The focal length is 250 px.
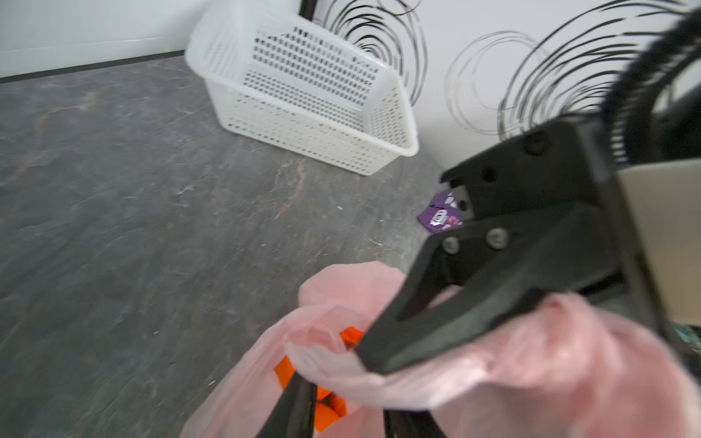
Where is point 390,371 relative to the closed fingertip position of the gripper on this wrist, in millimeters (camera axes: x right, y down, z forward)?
(11, -14, -31)

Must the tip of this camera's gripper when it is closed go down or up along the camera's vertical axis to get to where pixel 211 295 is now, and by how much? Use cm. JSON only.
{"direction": "down", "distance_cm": 2.8}

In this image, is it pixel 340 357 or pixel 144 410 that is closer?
pixel 340 357

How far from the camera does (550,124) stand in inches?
3.17

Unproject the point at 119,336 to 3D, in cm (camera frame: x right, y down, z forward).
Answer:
(-21.3, 10.1, 22.9)

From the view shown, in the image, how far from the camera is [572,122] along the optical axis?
0.252 feet

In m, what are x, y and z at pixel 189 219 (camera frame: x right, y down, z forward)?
(-0.198, -0.003, 0.307)

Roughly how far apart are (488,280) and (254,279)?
0.286 m

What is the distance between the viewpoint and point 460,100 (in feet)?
1.939

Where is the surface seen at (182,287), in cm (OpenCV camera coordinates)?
(-18.1, 6.8, 26.8)

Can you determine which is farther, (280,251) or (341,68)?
(341,68)

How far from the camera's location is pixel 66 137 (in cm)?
29.3

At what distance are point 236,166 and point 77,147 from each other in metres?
0.172

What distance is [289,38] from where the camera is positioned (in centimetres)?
47.9

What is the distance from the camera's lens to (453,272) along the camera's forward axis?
0.110m

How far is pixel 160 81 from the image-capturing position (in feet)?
1.279

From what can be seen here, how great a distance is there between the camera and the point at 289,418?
0.063 meters

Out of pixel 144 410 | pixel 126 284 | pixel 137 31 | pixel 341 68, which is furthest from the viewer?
pixel 341 68

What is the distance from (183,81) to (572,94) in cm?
72.5

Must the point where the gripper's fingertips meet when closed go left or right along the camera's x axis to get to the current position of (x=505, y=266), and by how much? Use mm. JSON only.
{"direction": "right", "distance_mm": 45}

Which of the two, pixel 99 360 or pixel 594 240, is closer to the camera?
pixel 594 240

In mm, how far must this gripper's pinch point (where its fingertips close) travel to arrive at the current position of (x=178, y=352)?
232

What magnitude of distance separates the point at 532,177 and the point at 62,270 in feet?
1.230

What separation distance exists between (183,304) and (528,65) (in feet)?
2.309

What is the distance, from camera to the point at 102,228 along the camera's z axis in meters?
0.264

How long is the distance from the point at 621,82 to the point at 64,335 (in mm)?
396

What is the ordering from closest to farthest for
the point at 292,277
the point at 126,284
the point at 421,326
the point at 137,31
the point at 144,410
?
the point at 421,326 < the point at 144,410 < the point at 126,284 < the point at 292,277 < the point at 137,31
